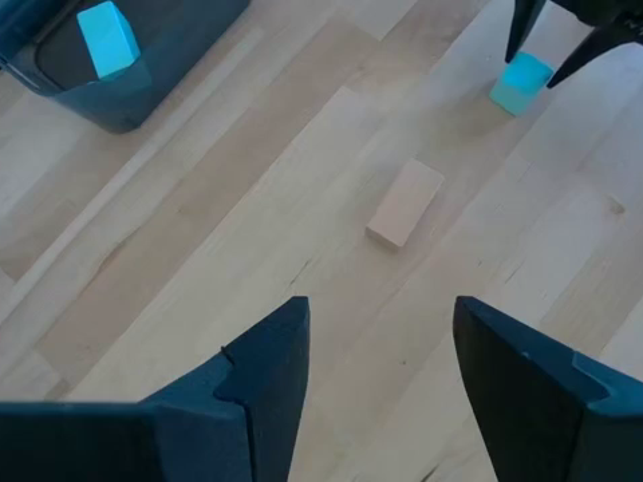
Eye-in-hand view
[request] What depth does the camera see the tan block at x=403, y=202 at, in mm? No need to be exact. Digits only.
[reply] 313
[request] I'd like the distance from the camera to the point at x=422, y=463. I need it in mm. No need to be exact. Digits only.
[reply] 305
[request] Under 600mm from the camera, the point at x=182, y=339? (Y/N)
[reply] Y
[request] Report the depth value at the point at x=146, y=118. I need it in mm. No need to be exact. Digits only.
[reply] 366
